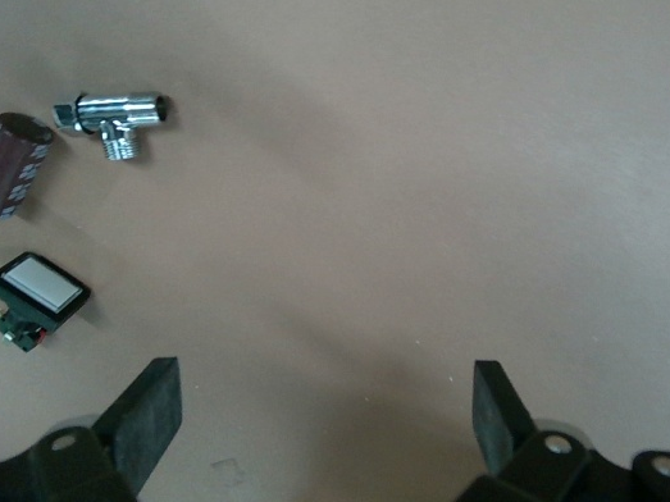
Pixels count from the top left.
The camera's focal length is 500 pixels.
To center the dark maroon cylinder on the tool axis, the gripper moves 0.19 meters to the left and 0.07 meters up.
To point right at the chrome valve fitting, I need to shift 0.13 meters to the left and 0.10 meters up.
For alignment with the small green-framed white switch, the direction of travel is left.
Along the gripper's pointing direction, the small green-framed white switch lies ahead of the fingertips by 0.14 meters.
